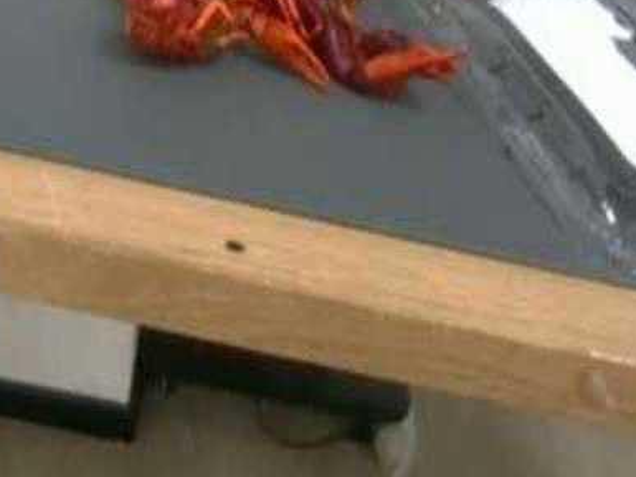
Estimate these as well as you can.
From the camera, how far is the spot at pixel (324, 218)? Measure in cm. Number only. 29
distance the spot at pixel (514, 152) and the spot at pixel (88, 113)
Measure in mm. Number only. 177
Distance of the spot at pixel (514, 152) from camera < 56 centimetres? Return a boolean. True
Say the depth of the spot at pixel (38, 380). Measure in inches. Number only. 46
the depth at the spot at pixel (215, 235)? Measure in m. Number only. 0.27
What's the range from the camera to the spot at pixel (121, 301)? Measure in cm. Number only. 26
